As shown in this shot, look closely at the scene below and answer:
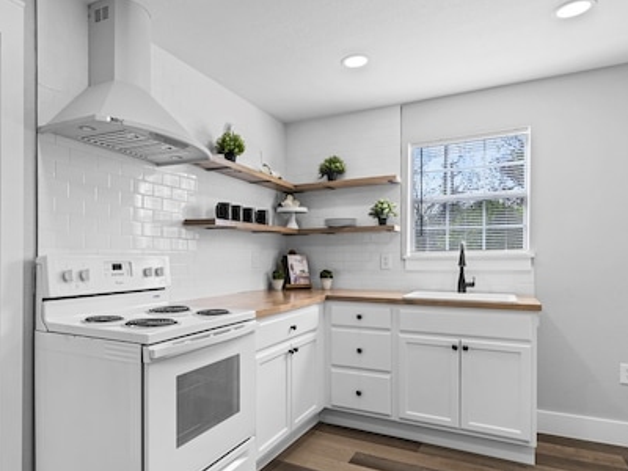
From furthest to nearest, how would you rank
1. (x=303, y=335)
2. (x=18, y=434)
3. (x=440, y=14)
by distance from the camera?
(x=303, y=335)
(x=440, y=14)
(x=18, y=434)

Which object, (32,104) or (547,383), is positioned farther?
(547,383)

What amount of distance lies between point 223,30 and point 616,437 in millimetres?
3469

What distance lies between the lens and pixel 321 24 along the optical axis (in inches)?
98.8

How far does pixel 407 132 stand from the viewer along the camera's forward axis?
383 cm

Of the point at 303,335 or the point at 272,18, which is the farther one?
the point at 303,335

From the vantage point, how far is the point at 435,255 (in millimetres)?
3677

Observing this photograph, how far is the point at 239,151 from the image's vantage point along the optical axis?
3.14 m

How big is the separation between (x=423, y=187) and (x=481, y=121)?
0.62 meters

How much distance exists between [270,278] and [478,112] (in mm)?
2025

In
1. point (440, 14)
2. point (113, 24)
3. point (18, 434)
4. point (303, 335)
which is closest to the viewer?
point (18, 434)

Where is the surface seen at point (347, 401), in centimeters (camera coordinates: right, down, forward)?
(22, 116, 319)

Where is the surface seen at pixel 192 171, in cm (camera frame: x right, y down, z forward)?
(-82, -42, 296)

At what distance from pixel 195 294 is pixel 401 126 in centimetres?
213

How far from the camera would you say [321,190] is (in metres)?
4.09

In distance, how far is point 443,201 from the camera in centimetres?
376

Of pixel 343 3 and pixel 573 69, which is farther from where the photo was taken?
pixel 573 69

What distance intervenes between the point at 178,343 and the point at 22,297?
0.72m

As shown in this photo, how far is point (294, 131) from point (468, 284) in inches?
77.5

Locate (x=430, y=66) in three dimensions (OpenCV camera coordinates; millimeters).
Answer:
(727, -1082, 3138)

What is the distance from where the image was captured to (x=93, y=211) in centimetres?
215

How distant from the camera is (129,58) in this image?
7.08ft

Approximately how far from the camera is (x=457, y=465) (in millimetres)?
2735
